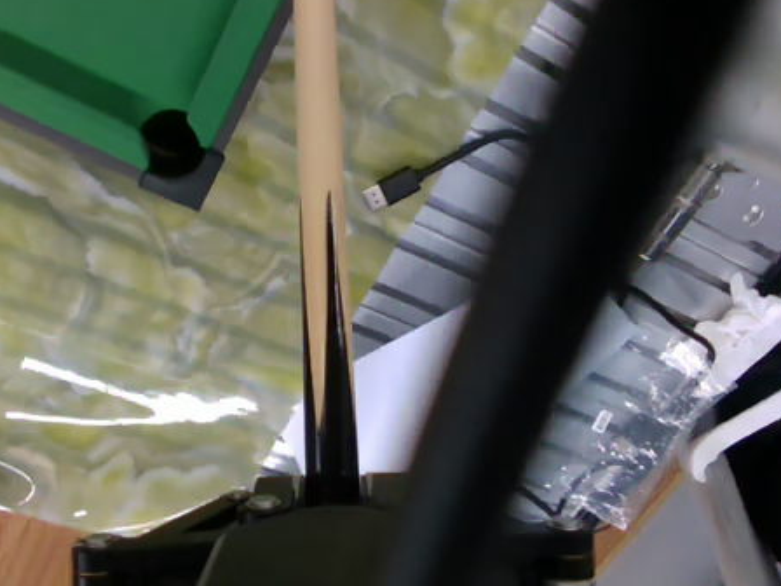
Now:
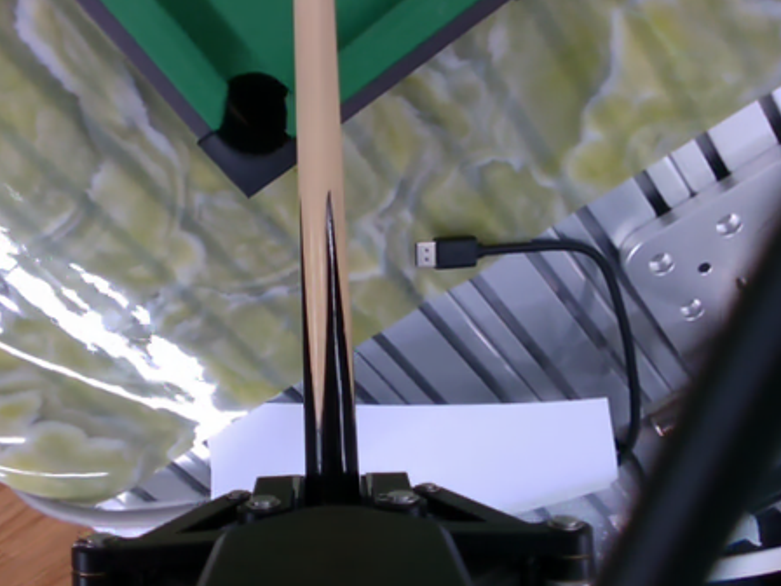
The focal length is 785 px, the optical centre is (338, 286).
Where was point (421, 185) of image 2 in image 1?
[345, 145]
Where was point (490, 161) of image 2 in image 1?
[390, 98]
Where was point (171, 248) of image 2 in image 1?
[174, 286]
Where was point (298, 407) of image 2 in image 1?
hidden
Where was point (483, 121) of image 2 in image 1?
[367, 69]
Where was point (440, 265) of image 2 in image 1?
[391, 202]
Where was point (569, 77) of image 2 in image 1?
[417, 1]
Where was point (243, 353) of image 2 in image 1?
[273, 348]
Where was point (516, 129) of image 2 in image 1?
[397, 63]
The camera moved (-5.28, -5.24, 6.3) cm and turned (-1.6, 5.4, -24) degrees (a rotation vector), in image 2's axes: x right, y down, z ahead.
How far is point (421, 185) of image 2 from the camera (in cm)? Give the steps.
In image 1: (345, 145)
Lens distortion: small
With the camera's turn undone = (345, 145) rotated by (1.6, -5.4, 24) degrees = (335, 123)
Disparity in x = 335 - 421 = -86 px
Pixels from centre = 335 - 338 = -3 px
Depth = (focal length · move right - pixels from centre · move ahead) / disparity = (785 · (-5.28) - (-3) · 6.3) / (-86) = (-4144.8 - (-18.9)) / (-86) = -4125.9 / (-86) = 48.0 cm
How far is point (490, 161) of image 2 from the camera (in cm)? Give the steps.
In image 1: (390, 98)
Lens distortion: small
With the camera's turn undone = (390, 98) rotated by (1.6, -5.4, 24) degrees = (395, 99)
Disparity in x = 395 - 490 = -95 px
Pixels from centre = 395 - 338 = 57 px
Depth = (focal length · move right - pixels from centre · move ahead) / disparity = (785 · (-5.28) - 57 · 6.3) / (-95) = (-4144.8 - 359.1) / (-95) = -4503.9 / (-95) = 47.4 cm
